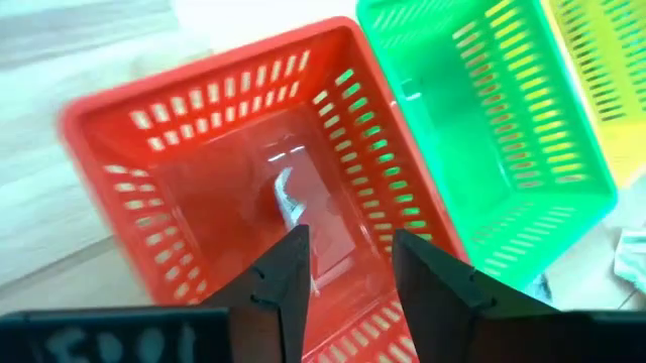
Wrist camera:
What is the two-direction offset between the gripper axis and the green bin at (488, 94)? Right by 3.8 in and up by 1.5 in
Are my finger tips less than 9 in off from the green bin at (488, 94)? Yes
